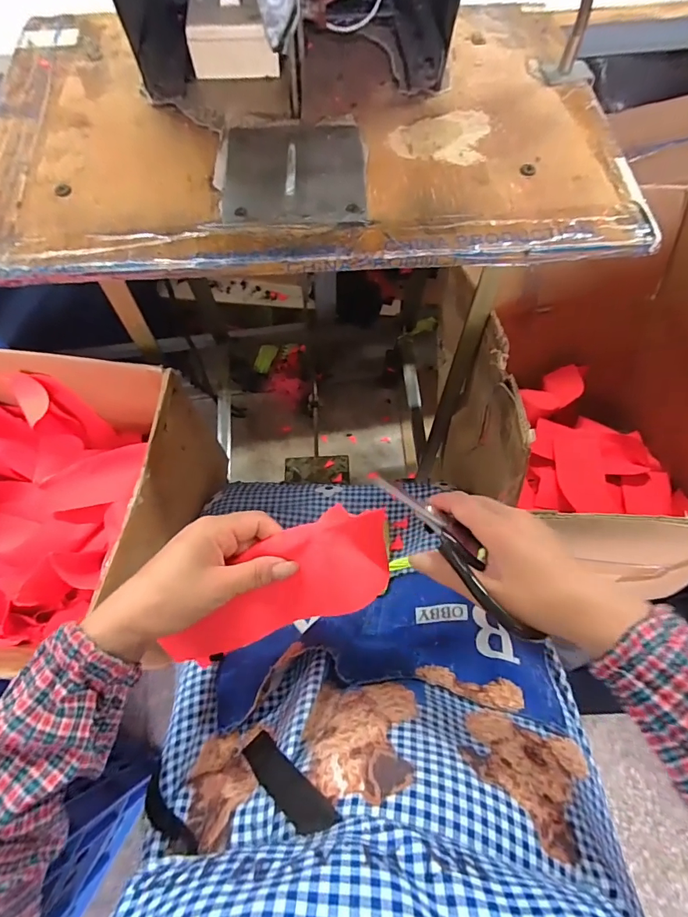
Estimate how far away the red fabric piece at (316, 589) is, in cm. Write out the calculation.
Endpoints: (159, 643), (386, 542)
Real size ≈ 20.0 cm
Size in pixels = √((386 − 159)² + (643 − 542)²) = 248 px
Focal length ≈ 440 px
Distance = focal length × real size / size in pixels = 440 × 20.0 / 248 = 35.5 cm
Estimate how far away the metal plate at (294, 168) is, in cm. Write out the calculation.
Endpoints: (224, 175), (365, 175)
Real size ≈ 13.0 cm
Size in pixels = 365 − 224 = 141 px
Distance = focal length × real size / size in pixels = 440 × 13.0 / 141 = 40.6 cm
